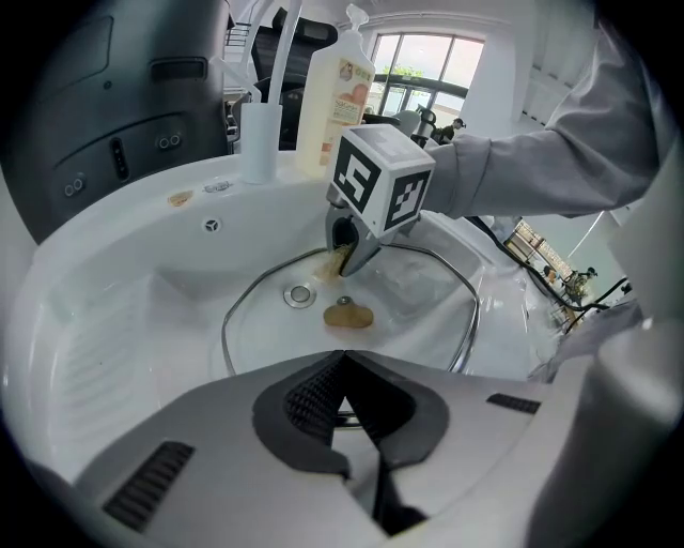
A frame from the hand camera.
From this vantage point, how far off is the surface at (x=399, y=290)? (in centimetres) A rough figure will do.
28 centimetres
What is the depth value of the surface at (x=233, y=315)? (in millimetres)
218 millimetres
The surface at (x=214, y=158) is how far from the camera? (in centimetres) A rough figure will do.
19 centimetres
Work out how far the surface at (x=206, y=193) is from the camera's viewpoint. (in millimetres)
171 millimetres
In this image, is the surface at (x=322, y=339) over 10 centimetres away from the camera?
yes
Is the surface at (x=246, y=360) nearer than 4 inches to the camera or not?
no
